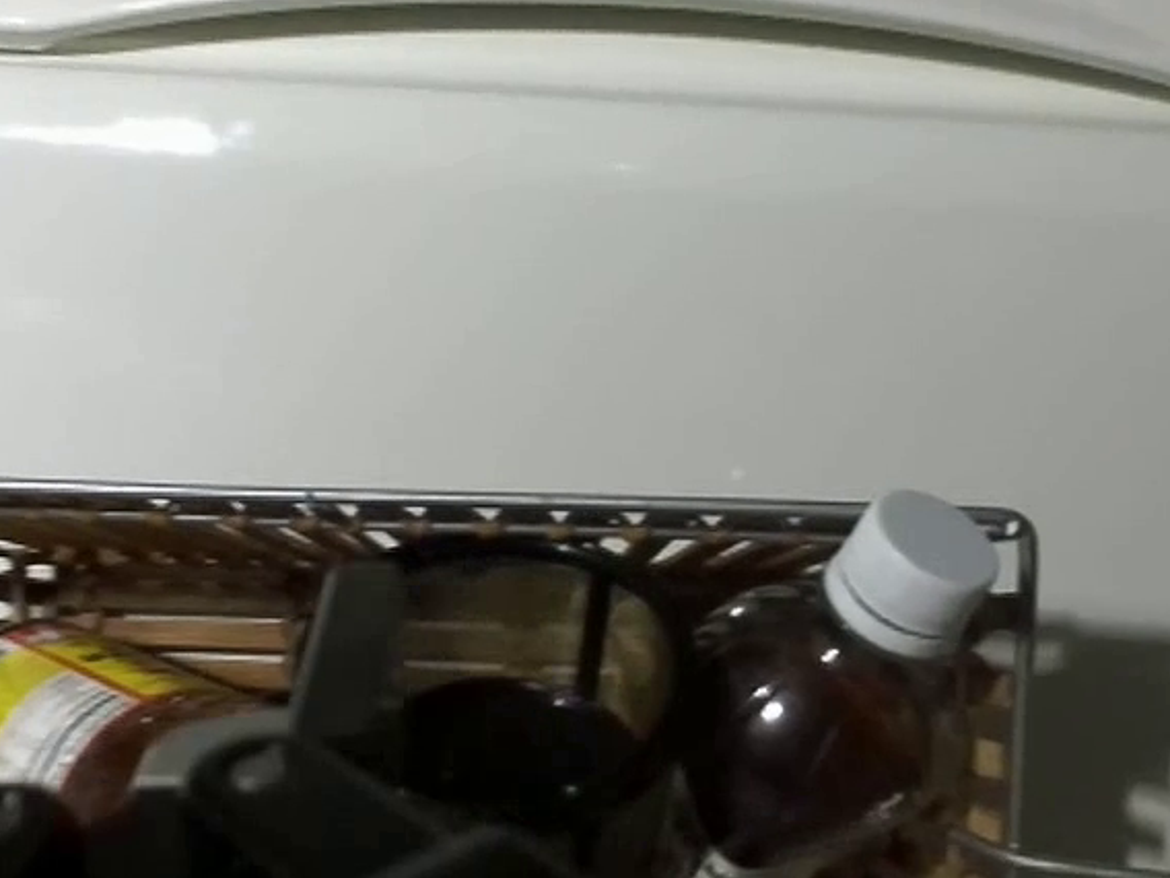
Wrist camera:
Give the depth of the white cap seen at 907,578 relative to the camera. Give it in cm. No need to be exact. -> Around 31cm.
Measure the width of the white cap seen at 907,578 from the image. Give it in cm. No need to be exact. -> Around 3cm.
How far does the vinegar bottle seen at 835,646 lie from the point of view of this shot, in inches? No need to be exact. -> Around 13in.
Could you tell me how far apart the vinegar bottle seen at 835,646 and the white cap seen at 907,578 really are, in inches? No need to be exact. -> Around 1in.
